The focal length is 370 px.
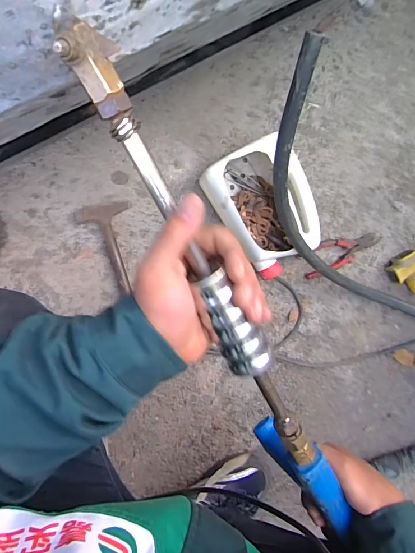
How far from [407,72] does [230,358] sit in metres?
0.793

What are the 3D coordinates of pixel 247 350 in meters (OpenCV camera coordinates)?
(0.034, 0.064, 0.315)

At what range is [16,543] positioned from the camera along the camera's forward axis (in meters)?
0.218

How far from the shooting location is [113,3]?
231 mm

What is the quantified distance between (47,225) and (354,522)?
0.665m

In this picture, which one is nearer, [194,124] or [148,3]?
[148,3]

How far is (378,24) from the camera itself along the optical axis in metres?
0.777

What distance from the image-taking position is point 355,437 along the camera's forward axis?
2.528ft

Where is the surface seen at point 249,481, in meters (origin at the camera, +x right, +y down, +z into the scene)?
(0.079, 0.384, 0.686)

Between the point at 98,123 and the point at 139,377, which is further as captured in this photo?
the point at 98,123

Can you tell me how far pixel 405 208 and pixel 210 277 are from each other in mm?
667

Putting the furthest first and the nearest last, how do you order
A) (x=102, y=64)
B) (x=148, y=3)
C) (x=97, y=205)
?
(x=97, y=205)
(x=148, y=3)
(x=102, y=64)

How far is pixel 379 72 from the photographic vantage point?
2.535ft

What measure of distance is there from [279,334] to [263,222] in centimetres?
22.8

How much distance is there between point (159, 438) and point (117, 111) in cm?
64.1

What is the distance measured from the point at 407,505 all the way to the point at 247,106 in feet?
2.263

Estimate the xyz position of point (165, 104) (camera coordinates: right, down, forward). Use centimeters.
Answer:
(-8.3, -33.7, 71.6)

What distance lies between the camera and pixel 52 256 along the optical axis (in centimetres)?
68.4

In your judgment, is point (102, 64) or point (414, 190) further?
point (414, 190)

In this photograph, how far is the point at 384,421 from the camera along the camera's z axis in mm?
788

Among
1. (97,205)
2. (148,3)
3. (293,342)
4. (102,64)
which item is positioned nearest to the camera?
(102,64)

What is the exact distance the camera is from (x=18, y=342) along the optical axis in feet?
0.909

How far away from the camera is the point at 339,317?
2.496 ft
